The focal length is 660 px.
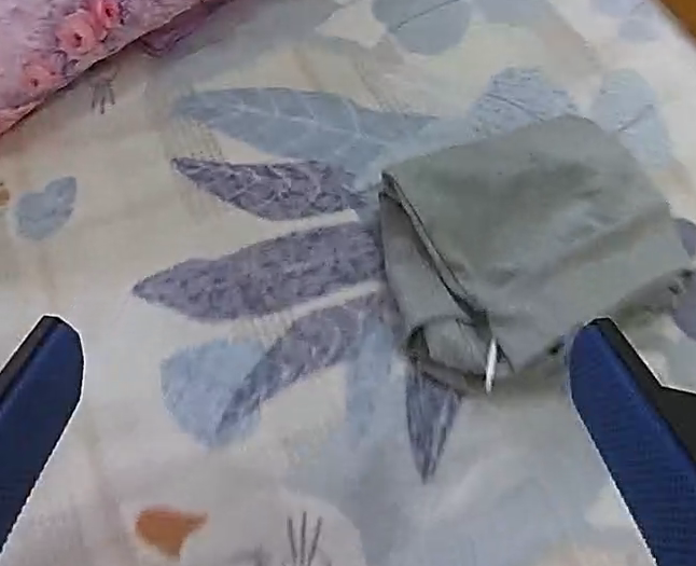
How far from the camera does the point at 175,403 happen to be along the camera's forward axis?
52.3cm

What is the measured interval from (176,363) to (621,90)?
1.813ft

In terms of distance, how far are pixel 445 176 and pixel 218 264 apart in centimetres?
21.1

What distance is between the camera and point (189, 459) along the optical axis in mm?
507

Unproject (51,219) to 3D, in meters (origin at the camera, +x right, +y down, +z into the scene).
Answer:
(-0.274, -0.051, 0.573)

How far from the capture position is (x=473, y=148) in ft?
1.875

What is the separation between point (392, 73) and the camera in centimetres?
67.6

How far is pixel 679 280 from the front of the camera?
53.6cm

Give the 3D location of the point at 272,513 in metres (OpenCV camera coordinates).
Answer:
(-0.057, 0.182, 0.497)

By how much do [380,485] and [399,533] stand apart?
0.042 metres

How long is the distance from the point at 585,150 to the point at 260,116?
1.037 ft

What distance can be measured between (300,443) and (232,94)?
35.2 cm

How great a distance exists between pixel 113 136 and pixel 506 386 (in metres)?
0.435

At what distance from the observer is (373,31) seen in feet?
2.289

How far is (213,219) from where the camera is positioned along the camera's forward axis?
59.3cm

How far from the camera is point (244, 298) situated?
566mm

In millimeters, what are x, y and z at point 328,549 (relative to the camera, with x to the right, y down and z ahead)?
(-13, 209, 490)

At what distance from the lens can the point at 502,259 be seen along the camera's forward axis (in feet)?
1.794
